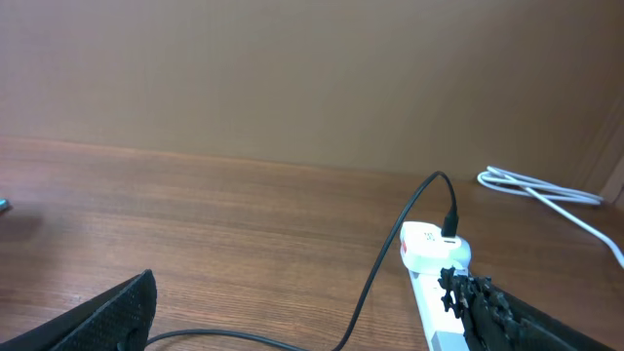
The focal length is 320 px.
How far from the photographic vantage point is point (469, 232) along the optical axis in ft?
1.520

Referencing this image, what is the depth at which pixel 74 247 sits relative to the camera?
369mm

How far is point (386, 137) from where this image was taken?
60.7 cm

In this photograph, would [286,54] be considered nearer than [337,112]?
Yes

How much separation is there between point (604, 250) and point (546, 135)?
22.4cm

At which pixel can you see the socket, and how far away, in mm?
(434, 263), 331 mm

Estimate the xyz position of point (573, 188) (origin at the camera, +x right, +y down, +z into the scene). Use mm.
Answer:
(525, 28, 621)

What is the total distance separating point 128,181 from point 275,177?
0.799 ft

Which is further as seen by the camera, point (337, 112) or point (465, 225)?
point (337, 112)

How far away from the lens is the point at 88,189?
48.6cm

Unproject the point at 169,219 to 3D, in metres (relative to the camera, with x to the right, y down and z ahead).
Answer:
(-0.191, 0.062, 0.431)

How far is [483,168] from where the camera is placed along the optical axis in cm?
61.9

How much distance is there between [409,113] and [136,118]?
530 millimetres

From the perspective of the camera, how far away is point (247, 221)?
0.443 m

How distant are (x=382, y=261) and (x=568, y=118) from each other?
468mm

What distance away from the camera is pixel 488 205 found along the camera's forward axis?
542 millimetres

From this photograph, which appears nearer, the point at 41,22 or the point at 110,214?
the point at 110,214

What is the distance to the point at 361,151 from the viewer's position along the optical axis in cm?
62.1

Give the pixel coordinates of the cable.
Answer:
[381, 253]
